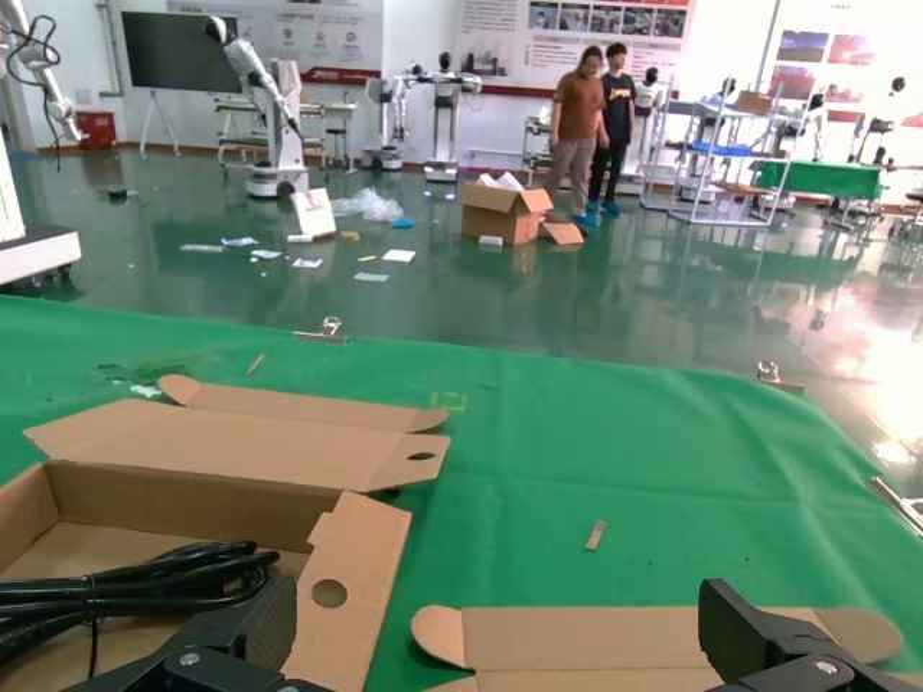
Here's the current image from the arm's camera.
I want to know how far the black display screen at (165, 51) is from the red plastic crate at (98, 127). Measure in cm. 107.0 cm
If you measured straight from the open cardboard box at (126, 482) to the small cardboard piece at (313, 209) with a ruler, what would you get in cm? 388.2 cm
